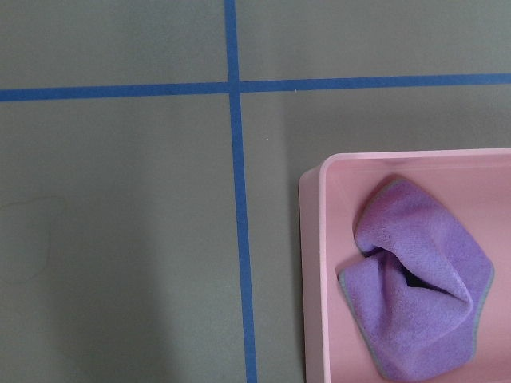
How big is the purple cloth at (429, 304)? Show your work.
Real size ≈ 18.4 cm
Endpoints: (377, 193), (458, 366)
Apparent size = √((458 − 377)² + (366 − 193)²) = 191 px
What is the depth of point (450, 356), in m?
0.347
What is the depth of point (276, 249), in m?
0.348
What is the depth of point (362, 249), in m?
0.350
